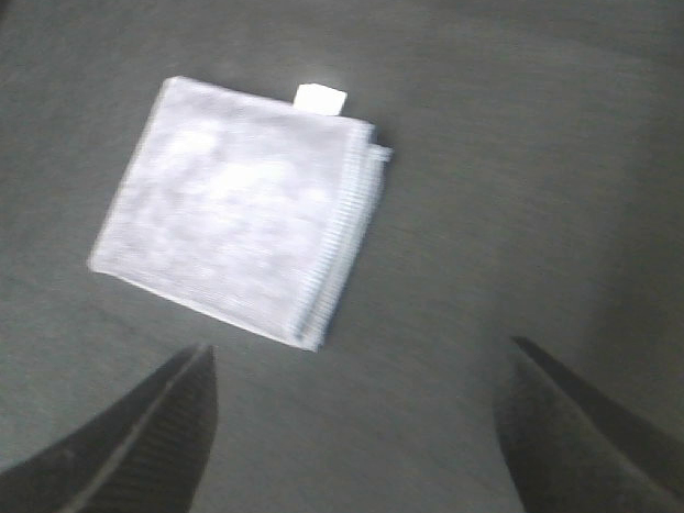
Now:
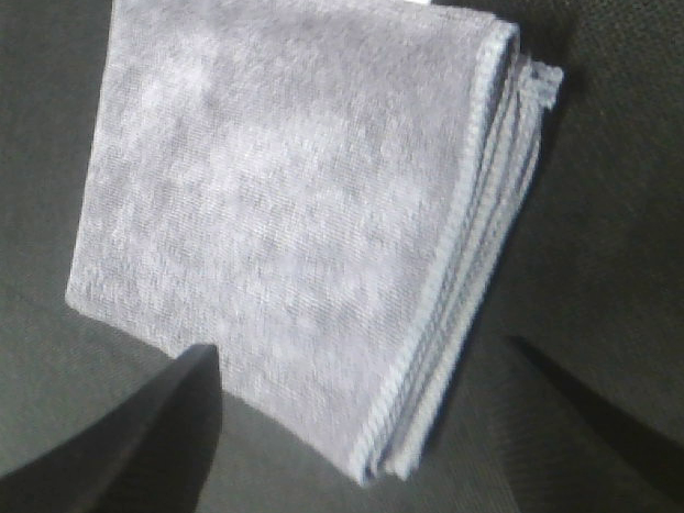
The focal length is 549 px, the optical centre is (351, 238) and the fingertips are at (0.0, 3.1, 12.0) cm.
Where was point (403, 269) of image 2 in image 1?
[316, 231]
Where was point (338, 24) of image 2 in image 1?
[289, 120]
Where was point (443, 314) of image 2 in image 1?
[335, 252]
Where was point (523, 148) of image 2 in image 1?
[374, 179]
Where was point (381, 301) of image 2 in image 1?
[305, 248]
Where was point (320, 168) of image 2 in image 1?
[275, 186]
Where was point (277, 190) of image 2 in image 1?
[251, 197]
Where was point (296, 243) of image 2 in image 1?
[260, 223]
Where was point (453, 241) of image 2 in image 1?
[340, 216]
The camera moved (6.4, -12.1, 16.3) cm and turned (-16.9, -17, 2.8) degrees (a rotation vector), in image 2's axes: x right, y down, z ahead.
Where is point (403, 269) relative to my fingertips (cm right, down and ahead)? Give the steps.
Same point in image 1: (316, 231)
Lens distortion: small
With the camera's turn undone = (316, 231) rotated by (16.9, 17, -2.8) degrees = (480, 58)
Parallax in y = 58 - 269 = -211 px
Pixels from centre = 58 - 238 = -180 px
Depth = (focal length * move down - pixels from centre * move ahead) / parallax = (549 * (-12.1) - (-180) * 16.3) / (-211) = (-6642.9 - (-2934)) / (-211) = -3708.9 / (-211) = 17.6 cm
Right of the camera = (x - centre x) * depth / focal length = (403 - 351) * 17.6 / 549 = 1.7 cm
Down from the camera = (y - centre y) * depth / focal length = (269 - 238) * 17.6 / 549 = 1.0 cm
Offset = (right, down, depth) - fingertips = (1.7, 1.0, 17.6) - (0.0, 3.1, 12.0) = (1.7, -2.1, 5.6) cm
If I closed now, would that point be between the fingertips? no
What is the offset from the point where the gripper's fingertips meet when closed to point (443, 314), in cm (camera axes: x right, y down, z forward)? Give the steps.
Same point in image 1: (335, 252)
Lens distortion: small
With the camera's turn undone = (335, 252) rotated by (16.9, 17, -2.8) degrees = (502, 79)
Parallax in y = 79 - 314 = -235 px
Pixels from centre = 79 - 238 = -159 px
Depth = (focal length * move down - pixels from centre * move ahead) / parallax = (549 * (-12.1) - (-159) * 16.3) / (-235) = (-6642.9 - (-2591.7)) / (-235) = -4051.2 / (-235) = 17.2 cm
Right of the camera = (x - centre x) * depth / focal length = (443 - 351) * 17.2 / 549 = 2.9 cm
Down from the camera = (y - centre y) * depth / focal length = (314 - 238) * 17.2 / 549 = 2.4 cm
Offset = (right, down, depth) - fingertips = (2.9, 2.4, 17.2) - (0.0, 3.1, 12.0) = (2.9, -0.7, 5.2) cm
If I closed now, would that point be between the fingertips? no
